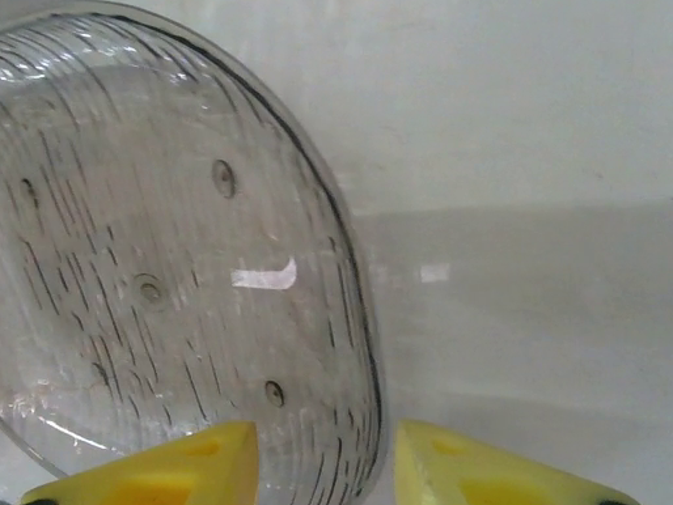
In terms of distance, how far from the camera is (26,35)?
0.122m

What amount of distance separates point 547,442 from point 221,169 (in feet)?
0.329

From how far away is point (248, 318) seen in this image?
13.6cm

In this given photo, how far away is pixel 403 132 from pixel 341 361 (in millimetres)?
60

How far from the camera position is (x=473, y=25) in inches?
3.60

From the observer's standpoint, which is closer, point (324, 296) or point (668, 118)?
point (668, 118)

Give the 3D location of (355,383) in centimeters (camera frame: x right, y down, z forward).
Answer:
(0.5, 3.4, 13.3)

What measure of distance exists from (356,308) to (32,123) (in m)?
0.098

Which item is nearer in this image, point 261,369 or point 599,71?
point 599,71

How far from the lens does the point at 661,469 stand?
114 millimetres

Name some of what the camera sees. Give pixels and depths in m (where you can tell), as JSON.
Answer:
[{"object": "clear plate", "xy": [140, 250]}, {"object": "tabletop", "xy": [558, 121], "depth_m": 0.093}]

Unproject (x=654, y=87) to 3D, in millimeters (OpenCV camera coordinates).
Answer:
(52, -27, 86)

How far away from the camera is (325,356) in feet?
0.436

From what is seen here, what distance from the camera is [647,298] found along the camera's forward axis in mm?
100

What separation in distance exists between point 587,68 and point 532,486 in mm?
68

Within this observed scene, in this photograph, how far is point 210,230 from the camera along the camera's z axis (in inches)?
5.06

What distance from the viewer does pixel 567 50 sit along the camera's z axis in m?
0.088

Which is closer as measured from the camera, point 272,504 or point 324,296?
point 324,296
